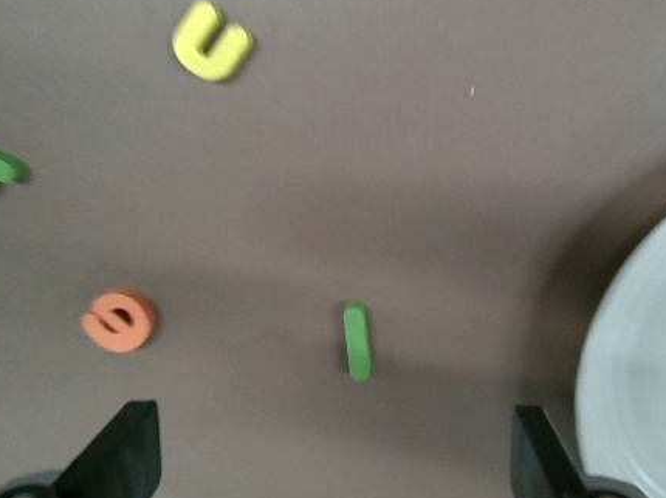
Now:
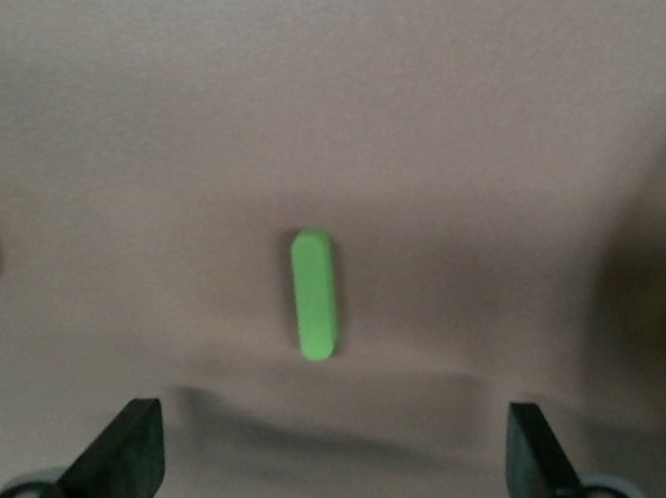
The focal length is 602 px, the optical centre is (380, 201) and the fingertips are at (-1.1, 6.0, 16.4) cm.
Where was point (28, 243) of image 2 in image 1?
[181, 314]
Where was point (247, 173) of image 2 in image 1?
[315, 269]
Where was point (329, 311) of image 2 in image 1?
[366, 351]
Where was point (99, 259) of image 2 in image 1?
[224, 322]
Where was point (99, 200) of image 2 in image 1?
[224, 287]
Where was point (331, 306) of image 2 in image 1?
[368, 348]
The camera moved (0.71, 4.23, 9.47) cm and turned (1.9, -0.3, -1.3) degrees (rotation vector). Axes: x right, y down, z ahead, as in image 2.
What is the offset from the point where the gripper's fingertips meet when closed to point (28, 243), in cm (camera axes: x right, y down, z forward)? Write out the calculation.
In image 1: (181, 314)
Lens distortion: small
With the camera's turn undone = (181, 314) rotated by (-1.9, 0.3, 1.3) degrees = (180, 330)
Disparity in x = 180 - 28 = 152 px
Pixels from centre = 180 - 380 = -200 px
Depth = (focal length × move right - pixels from centre × move ahead) / disparity = (602 × 0.71 - (-200) × 9.47) / 152 = (427.42 - (-1894)) / 152 = 2321.42 / 152 = 15.3 cm
Right of the camera = (x - centre x) × depth / focal length = (28 - 380) × 15.3 / 602 = -8.9 cm
Down from the camera = (y - centre y) × depth / focal length = (243 - 201) × 15.3 / 602 = 1.1 cm
Offset = (right, down, depth) - fingertips = (-8.9, 1.1, 15.3) - (-1.1, 6.0, 16.4) = (-7.8, -4.9, -1.1) cm
Would the fingertips close on that exact spot? no
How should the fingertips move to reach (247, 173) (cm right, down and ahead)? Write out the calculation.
In image 1: (315, 269)
Lens distortion: small
With the camera's turn undone = (315, 269) rotated by (-1.9, 0.3, 1.3) degrees = (316, 288)
Disparity in y = 288 - 173 = 115 px
Pixels from centre = 288 - 201 = 87 px
Depth = (focal length × move down - pixels from centre × move ahead) / disparity = (602 × 4.23 - 87 × 9.47) / 115 = (2546.46 - 823.89) / 115 = 1722.57 / 115 = 15.0 cm
Right of the camera = (x - centre x) × depth / focal length = (247 - 380) × 15.0 / 602 = -3.3 cm
Down from the camera = (y - centre y) × depth / focal length = (173 - 201) × 15.0 / 602 = -0.7 cm
Offset = (right, down, depth) - fingertips = (-3.3, -0.7, 15.0) - (-1.1, 6.0, 16.4) = (-2.2, -6.7, -1.4) cm
Would the fingertips close on that exact spot? no
